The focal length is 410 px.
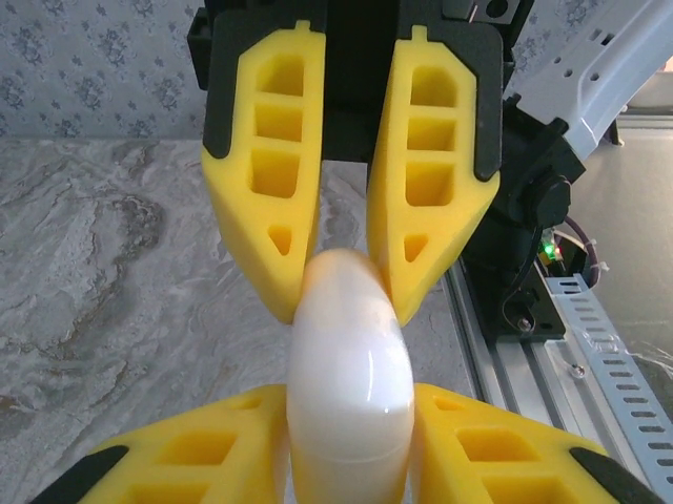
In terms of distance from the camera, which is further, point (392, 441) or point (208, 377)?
point (208, 377)

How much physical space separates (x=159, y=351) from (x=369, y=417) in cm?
31.4

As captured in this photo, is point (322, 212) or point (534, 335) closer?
point (534, 335)

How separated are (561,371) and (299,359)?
32.7 centimetres

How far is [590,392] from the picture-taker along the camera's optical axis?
12.32 inches

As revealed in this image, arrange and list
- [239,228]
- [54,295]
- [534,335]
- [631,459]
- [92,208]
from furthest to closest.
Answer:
[92,208]
[54,295]
[534,335]
[631,459]
[239,228]

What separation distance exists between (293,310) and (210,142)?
0.133 ft

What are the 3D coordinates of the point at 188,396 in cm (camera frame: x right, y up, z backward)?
(-10.8, -10.7, -30.5)

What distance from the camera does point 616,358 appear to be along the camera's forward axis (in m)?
0.34

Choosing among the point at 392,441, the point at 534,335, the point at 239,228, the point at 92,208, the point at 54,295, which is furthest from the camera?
the point at 92,208

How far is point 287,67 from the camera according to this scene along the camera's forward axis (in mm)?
96

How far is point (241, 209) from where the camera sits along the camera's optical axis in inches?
3.32

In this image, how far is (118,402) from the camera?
30.1 centimetres

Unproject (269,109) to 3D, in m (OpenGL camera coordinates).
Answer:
(-0.014, 0.032, -0.092)

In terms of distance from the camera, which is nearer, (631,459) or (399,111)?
(399,111)

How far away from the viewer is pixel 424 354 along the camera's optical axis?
338 millimetres

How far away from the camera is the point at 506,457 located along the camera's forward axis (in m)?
0.06

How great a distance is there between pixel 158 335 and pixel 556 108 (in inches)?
13.69

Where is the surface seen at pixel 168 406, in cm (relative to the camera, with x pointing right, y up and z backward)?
(-12.1, -11.3, -29.9)

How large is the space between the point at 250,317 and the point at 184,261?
10.1cm

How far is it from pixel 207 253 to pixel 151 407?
0.16 meters

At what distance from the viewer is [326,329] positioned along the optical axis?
0.07m

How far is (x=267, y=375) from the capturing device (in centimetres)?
32.0
